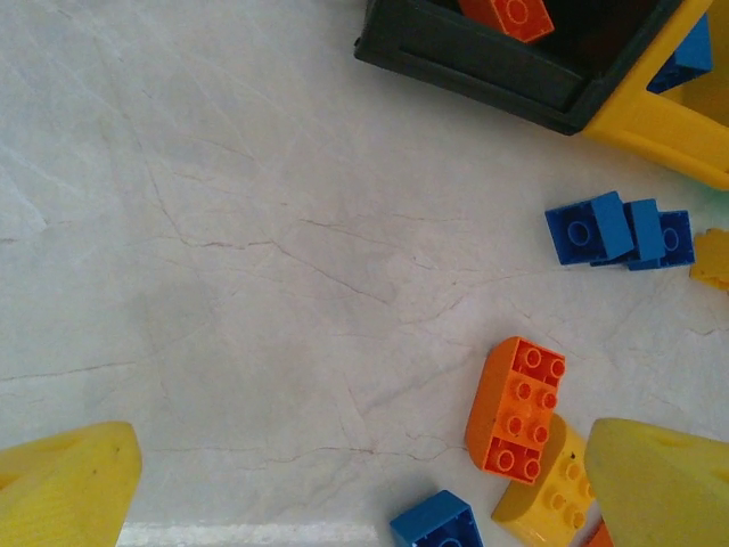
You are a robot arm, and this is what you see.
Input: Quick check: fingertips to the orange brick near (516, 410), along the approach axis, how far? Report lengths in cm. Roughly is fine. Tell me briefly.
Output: Approximately 9 cm.
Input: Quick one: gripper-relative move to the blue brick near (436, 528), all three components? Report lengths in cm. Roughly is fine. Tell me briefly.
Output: 3 cm right, 10 cm down and 5 cm forward.
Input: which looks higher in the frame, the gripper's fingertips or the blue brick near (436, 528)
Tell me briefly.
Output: The gripper's fingertips are higher in the frame.
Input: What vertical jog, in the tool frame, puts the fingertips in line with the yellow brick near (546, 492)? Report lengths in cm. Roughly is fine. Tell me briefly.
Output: Approximately 11 cm down.
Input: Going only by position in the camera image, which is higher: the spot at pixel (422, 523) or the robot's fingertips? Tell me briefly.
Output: In the camera image, the robot's fingertips appear higher than the spot at pixel (422, 523).
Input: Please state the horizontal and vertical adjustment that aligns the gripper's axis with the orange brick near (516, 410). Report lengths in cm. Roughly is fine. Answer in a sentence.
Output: Move 7 cm right and 8 cm down.
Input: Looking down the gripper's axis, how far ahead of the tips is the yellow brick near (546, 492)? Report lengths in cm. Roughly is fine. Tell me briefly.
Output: 8 cm or so.
